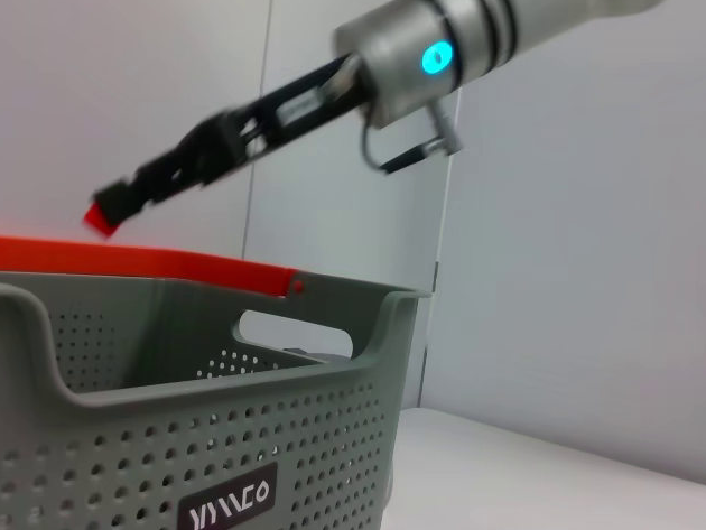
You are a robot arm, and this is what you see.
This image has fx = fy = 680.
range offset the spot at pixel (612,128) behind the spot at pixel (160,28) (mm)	321
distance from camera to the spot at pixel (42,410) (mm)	214
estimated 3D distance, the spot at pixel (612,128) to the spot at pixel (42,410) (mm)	793
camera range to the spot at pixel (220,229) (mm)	615
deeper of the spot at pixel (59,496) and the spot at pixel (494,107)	spot at pixel (494,107)
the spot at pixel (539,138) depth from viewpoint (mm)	900
